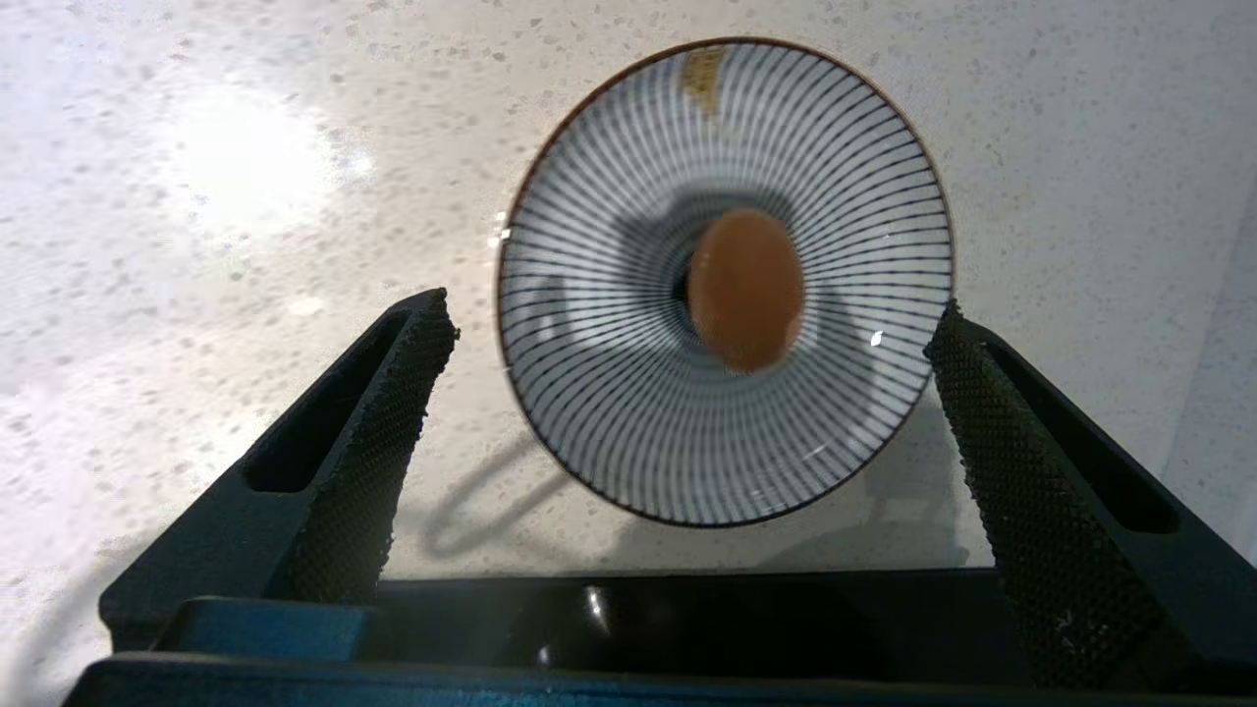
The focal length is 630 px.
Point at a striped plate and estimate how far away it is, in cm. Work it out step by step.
Position in the image: (739, 124)
Endpoints: (658, 518), (786, 44)
Size in the image = √((786 - 658)² + (518 - 44)²) = 491 px
Physical size ≈ 17.2 cm
Depth = focal length × physical size / size in the image = 630 × 17.2 / 491 = 22.1 cm
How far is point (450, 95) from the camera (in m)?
0.211
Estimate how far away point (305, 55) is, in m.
0.200
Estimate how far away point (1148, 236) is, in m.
0.281
